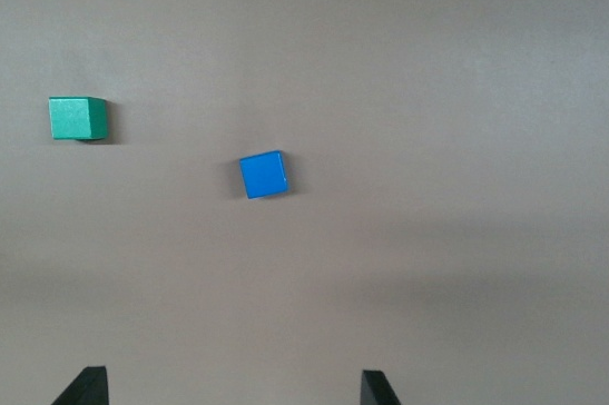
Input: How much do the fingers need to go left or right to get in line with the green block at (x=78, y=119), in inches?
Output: My estimate is 8.2 inches to the left.
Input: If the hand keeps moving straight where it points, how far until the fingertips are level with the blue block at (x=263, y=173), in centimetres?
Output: Something like 36.3 centimetres.
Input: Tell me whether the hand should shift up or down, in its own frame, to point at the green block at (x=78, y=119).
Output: It's up.
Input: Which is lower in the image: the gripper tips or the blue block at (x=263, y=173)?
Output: The gripper tips are lower in the image.
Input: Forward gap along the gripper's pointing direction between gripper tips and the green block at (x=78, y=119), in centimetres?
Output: 36.0 centimetres along the approach axis.
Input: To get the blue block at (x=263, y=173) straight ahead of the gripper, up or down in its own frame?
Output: Move the gripper up.
